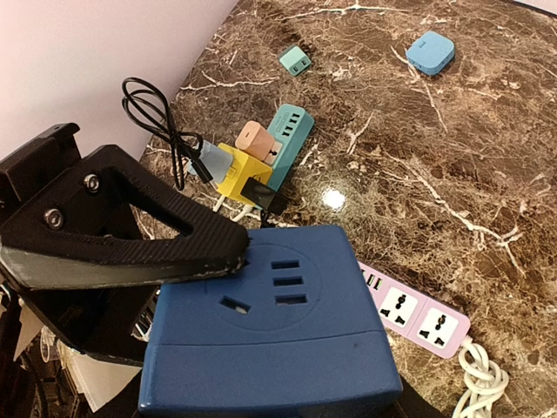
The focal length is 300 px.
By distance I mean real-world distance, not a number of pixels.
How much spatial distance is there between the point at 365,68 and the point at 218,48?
1.241 ft

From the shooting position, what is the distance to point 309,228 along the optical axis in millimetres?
102

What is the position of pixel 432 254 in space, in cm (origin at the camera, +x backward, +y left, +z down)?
(-30.3, -18.4, 5.1)

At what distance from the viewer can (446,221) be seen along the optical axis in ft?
0.99

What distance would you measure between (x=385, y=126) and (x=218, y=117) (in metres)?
0.32

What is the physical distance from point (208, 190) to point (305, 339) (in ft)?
1.53

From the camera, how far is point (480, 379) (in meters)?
0.22

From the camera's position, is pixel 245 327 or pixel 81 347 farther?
pixel 81 347

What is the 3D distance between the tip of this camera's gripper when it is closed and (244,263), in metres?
0.04

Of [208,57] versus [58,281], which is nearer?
[58,281]

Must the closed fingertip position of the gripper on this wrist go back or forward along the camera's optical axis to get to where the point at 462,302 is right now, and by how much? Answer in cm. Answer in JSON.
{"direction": "forward", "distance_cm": 17.7}

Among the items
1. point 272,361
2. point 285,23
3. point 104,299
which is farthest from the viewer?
point 285,23

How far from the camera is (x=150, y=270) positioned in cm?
7.6

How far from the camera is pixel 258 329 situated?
6.8 centimetres

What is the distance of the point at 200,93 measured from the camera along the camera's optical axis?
60.5cm

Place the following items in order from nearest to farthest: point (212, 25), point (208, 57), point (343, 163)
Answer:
point (343, 163), point (208, 57), point (212, 25)

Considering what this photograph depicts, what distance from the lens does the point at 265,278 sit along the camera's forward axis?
0.08 meters

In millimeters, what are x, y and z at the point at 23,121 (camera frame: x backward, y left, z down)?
(-471, 530, -190)

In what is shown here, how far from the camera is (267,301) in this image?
75 millimetres

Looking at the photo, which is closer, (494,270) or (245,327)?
(245,327)

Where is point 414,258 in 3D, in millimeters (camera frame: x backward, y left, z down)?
(-313, -166, 55)

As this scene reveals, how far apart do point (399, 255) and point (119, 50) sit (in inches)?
27.24

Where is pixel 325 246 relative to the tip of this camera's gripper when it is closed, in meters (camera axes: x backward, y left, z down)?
(-0.001, -0.017, -0.040)

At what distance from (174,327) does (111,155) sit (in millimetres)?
75

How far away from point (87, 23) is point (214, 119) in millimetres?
376

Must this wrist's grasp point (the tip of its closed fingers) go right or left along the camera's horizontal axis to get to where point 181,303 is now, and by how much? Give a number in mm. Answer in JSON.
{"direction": "left", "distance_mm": 24}

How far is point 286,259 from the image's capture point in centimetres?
8.8
